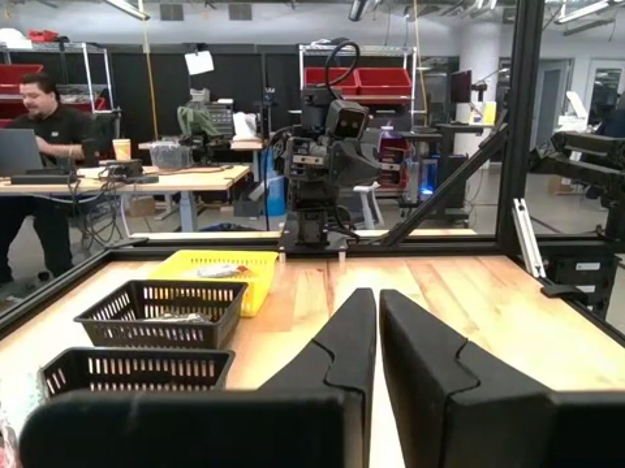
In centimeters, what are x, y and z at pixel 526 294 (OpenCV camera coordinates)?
(31.2, 8.8, 59.1)

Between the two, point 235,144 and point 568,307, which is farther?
point 235,144

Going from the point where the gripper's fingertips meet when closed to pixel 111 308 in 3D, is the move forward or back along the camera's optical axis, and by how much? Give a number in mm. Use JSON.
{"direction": "forward", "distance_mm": 392}

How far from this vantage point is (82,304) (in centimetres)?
60.4

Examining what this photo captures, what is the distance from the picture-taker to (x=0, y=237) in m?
2.593

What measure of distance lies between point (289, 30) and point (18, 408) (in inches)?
163.01

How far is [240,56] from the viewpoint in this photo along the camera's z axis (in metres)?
3.721

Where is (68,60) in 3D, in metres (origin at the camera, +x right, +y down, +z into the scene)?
(-2.089, -1.494, 3.751)

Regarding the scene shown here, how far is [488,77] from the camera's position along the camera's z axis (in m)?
3.709

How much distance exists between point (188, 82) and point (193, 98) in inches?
8.05

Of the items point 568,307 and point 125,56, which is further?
point 125,56

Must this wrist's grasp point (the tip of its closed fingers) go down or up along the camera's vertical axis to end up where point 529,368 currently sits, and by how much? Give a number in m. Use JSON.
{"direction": "down", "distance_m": 0.120}

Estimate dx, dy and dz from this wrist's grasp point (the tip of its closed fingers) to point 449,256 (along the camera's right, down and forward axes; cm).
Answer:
(23.4, 2.1, 64.6)

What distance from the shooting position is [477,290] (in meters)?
0.612

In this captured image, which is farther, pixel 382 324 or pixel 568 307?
pixel 568 307

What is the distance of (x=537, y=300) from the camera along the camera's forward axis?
0.571m

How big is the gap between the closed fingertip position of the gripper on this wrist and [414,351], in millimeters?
37

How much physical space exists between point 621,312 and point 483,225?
183.6cm

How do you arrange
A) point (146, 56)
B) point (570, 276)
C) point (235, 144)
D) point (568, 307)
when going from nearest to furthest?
point (568, 307)
point (570, 276)
point (235, 144)
point (146, 56)

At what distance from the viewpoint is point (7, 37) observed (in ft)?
11.862

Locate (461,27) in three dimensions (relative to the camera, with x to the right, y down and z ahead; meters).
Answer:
(1.397, -1.929, 3.854)

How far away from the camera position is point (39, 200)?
2.420 meters

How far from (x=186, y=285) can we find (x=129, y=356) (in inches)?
6.28

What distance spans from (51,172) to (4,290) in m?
1.051

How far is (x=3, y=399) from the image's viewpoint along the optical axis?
10.89 inches

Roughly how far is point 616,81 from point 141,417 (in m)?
5.154

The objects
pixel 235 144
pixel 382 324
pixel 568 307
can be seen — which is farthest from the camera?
pixel 235 144
